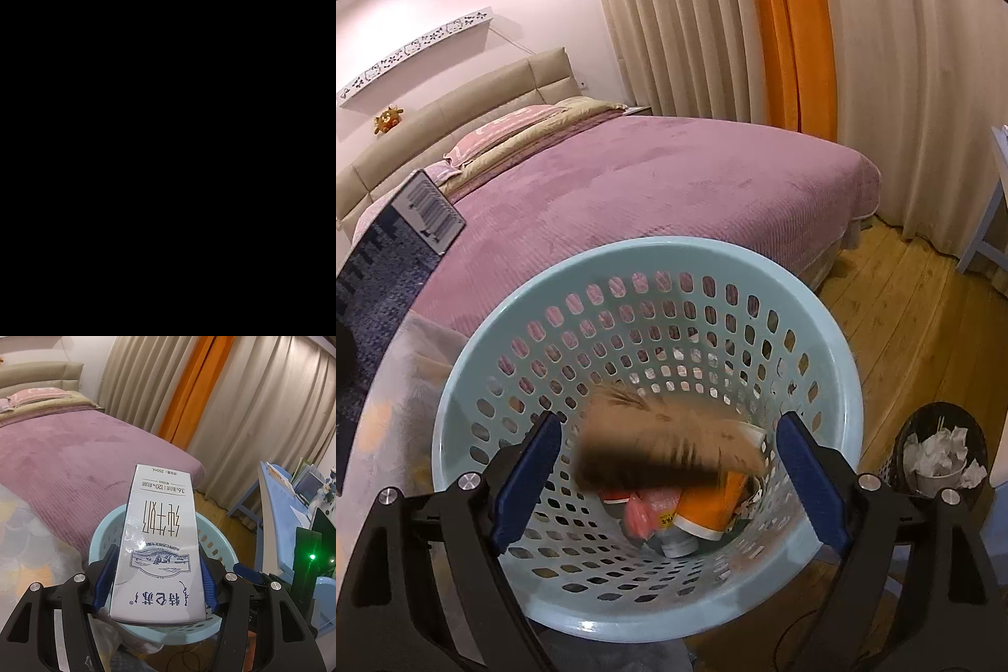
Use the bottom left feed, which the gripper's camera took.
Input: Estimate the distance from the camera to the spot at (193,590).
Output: 8.8 cm
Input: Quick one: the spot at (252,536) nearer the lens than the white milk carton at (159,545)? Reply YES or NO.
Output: NO
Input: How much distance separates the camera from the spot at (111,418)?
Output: 131.3 cm
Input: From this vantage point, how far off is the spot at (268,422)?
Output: 117.8 cm
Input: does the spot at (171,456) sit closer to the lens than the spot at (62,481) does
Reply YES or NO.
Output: NO
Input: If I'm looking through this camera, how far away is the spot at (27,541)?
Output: 14.2 cm
